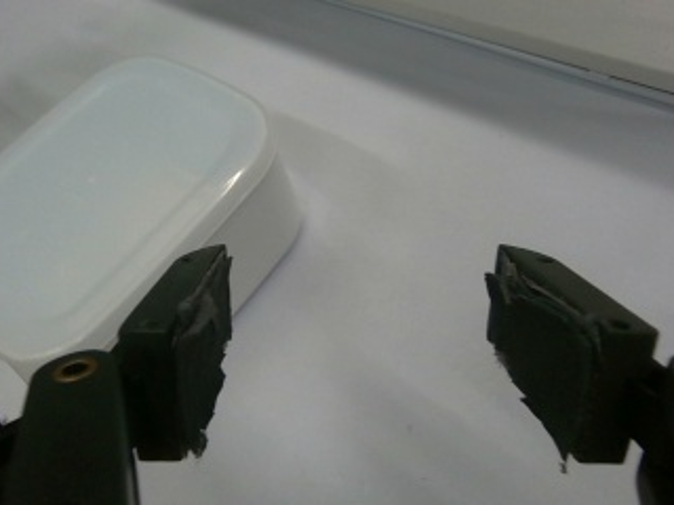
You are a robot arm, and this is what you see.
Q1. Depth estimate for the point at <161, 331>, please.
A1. I'd estimate 6.8 cm.

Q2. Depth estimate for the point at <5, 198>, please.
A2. I'd estimate 17.6 cm.

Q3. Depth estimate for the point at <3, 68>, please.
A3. I'd estimate 35.2 cm.

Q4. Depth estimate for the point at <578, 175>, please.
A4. I'd estimate 20.4 cm.

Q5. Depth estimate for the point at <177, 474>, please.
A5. I'd estimate 17.5 cm.

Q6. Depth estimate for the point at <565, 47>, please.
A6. I'd estimate 22.8 cm.

